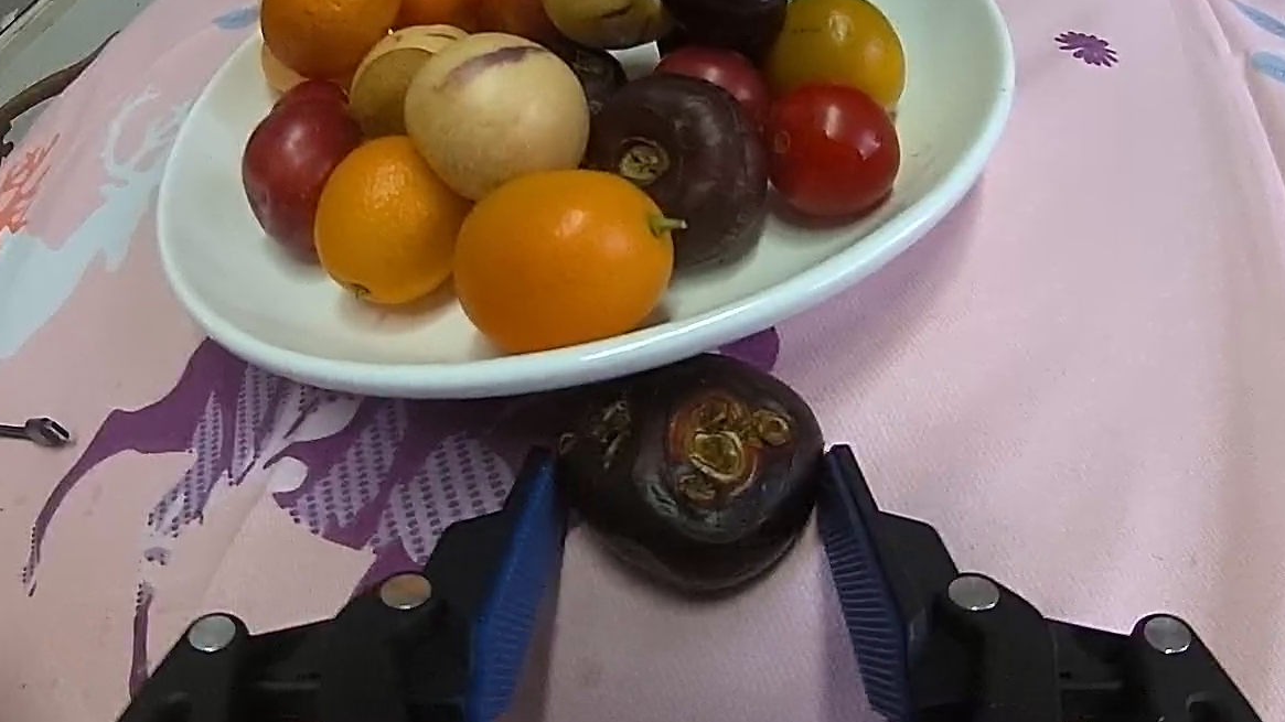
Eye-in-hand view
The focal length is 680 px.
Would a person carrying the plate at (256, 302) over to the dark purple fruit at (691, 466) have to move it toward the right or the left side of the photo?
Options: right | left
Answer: right
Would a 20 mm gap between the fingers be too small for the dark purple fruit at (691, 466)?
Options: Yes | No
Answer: Yes
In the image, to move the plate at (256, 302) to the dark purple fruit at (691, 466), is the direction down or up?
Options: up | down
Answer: down
